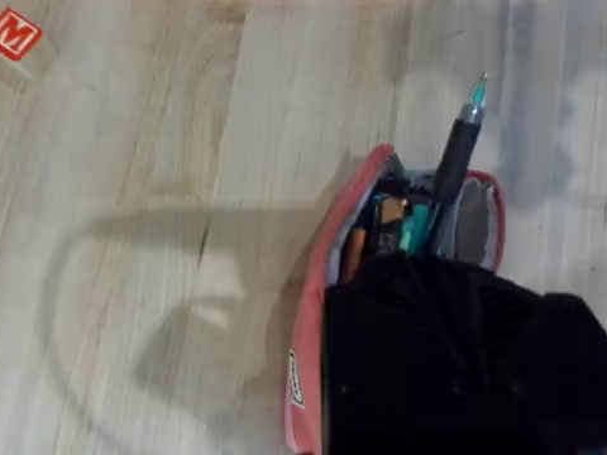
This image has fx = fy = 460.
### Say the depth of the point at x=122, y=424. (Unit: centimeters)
32.3 centimeters.

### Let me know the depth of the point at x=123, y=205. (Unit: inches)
13.4 inches.

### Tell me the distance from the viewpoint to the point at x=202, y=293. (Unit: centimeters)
34.1 centimeters.

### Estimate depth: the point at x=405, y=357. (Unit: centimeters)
13.1 centimeters.

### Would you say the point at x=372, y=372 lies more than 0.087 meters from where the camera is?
Yes.

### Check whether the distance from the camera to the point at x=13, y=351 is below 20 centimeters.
No.

